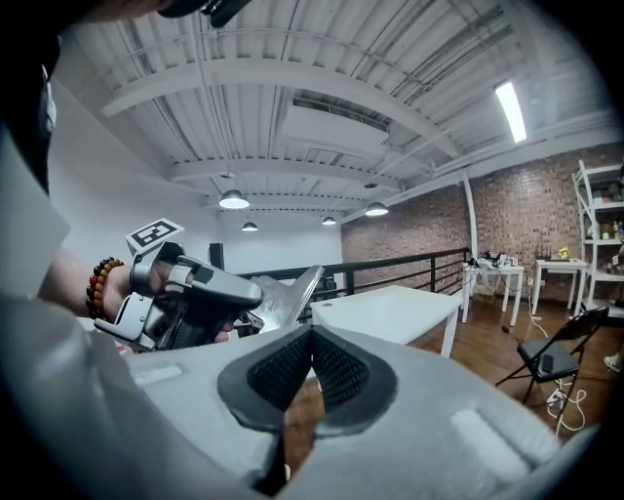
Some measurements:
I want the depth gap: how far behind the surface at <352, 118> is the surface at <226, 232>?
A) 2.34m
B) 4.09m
B
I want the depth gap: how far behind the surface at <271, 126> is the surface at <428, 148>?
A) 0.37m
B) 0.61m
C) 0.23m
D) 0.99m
A
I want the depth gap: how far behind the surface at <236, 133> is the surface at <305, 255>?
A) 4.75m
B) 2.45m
A
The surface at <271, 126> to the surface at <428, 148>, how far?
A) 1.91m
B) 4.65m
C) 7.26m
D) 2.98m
D
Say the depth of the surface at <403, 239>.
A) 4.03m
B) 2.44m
A
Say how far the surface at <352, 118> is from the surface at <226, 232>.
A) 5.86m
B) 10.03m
A
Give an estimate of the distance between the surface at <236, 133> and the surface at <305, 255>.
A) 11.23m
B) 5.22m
B
